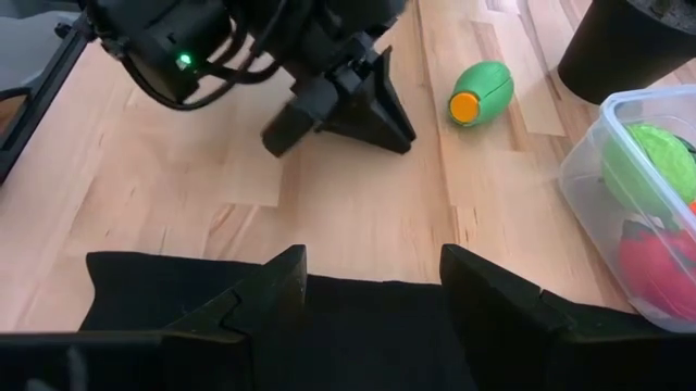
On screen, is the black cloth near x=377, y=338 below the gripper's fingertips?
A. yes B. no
A
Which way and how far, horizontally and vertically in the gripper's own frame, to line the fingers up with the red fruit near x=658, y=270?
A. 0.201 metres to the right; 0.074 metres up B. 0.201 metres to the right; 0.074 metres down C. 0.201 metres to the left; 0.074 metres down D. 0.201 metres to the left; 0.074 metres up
B
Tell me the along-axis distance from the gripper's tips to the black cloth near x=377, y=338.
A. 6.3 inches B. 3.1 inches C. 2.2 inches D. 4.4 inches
B
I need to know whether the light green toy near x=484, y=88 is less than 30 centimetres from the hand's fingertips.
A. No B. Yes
B
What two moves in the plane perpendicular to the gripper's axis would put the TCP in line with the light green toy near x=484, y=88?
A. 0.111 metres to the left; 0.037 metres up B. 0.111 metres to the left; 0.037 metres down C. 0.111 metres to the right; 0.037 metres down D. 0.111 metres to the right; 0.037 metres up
D
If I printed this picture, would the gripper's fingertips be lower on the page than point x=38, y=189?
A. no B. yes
B
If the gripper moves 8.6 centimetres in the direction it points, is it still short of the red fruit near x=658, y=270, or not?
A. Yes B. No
A
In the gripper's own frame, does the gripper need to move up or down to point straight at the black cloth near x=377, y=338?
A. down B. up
A
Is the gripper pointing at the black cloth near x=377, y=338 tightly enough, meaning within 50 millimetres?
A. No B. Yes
A
